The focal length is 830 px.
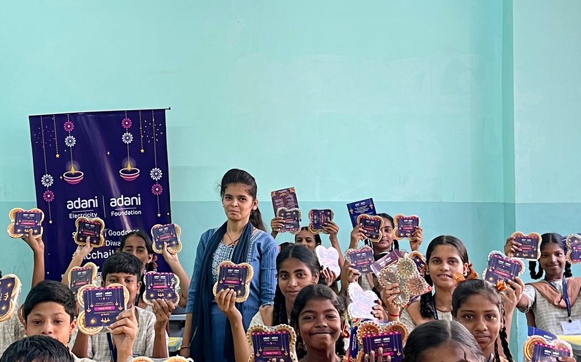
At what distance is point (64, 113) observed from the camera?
255 inches

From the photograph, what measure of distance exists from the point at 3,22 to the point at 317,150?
9.11ft

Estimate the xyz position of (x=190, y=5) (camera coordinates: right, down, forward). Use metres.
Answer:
(-0.82, -1.42, 6.80)

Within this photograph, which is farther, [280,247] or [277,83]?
[277,83]

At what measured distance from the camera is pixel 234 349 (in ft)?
12.2

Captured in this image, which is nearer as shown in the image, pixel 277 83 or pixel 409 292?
pixel 409 292

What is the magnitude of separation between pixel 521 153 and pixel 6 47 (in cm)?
422

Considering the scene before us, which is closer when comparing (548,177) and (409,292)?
(409,292)

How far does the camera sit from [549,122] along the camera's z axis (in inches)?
270

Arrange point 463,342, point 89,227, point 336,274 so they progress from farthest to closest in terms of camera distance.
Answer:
point 89,227 → point 336,274 → point 463,342

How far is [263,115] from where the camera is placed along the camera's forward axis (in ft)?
22.3

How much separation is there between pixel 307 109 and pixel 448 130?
116cm

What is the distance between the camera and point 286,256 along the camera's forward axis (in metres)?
3.61

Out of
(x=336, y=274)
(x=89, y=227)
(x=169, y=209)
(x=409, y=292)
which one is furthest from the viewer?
(x=169, y=209)

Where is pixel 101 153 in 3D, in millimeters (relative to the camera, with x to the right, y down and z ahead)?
(-1487, -222, 6444)

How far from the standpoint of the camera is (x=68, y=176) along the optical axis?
6407 mm

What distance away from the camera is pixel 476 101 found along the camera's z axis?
7.04 meters

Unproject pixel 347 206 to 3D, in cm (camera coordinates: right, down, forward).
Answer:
(43, 20, 648)

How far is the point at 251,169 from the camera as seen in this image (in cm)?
678

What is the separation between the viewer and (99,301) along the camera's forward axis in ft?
8.54

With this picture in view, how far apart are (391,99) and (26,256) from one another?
10.7 ft

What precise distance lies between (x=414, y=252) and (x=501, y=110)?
3.24 meters

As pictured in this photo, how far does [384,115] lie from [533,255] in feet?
9.30
